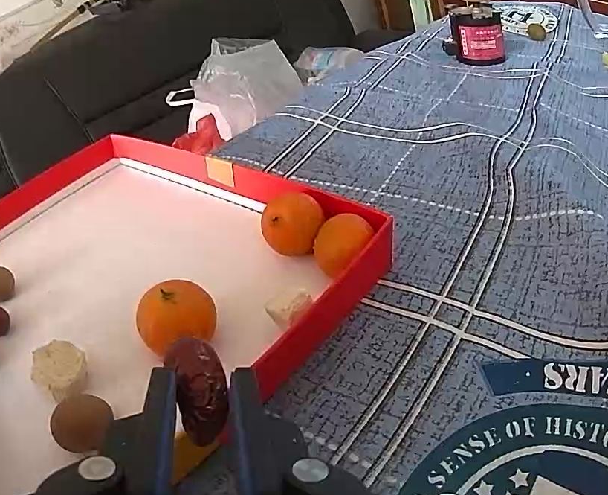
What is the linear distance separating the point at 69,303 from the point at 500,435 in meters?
0.225

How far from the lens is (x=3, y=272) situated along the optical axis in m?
0.230

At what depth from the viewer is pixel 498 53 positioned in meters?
0.423

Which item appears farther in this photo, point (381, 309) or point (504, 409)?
point (381, 309)

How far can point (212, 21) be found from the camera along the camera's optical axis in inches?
42.89

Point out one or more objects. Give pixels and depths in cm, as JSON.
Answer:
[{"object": "red date", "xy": [199, 388], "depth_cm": 11.6}]

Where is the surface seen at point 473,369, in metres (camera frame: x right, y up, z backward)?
(0.071, -0.048, -0.174)

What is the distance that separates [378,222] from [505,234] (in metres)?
0.076

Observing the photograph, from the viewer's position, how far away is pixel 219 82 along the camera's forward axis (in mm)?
773

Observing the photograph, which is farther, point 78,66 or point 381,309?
point 78,66

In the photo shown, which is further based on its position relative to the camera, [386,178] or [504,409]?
[386,178]

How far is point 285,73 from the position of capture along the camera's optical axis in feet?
2.728

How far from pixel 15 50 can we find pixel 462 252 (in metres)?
1.256

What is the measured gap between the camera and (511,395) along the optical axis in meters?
0.161

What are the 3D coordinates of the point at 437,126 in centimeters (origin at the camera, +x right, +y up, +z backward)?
(10.4, 9.0, -33.0)

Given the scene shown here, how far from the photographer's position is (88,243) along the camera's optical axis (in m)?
0.277

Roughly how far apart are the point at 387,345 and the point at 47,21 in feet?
4.212

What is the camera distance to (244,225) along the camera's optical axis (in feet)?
0.880
